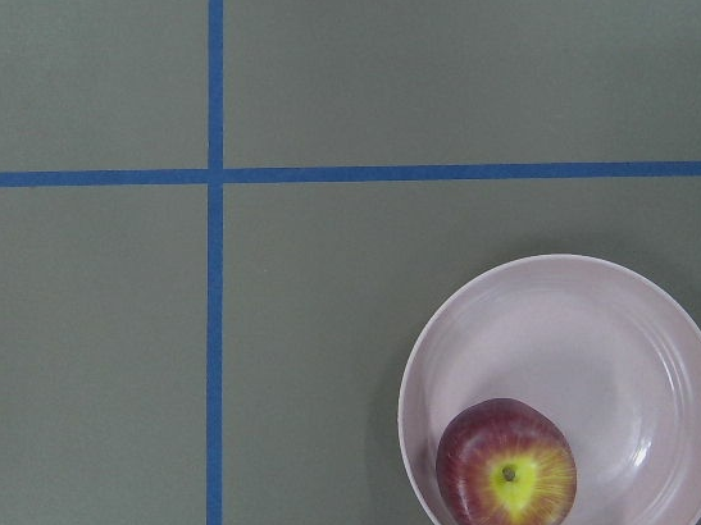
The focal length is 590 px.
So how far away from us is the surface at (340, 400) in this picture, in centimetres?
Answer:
Approx. 39 centimetres
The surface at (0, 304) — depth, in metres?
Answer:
Approx. 0.40 metres
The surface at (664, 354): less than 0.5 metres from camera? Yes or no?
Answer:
Yes
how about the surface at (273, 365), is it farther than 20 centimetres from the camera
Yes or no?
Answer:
Yes
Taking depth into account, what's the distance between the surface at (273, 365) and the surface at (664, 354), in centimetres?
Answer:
Approx. 25 centimetres
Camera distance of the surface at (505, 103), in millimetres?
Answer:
Approx. 397 millimetres
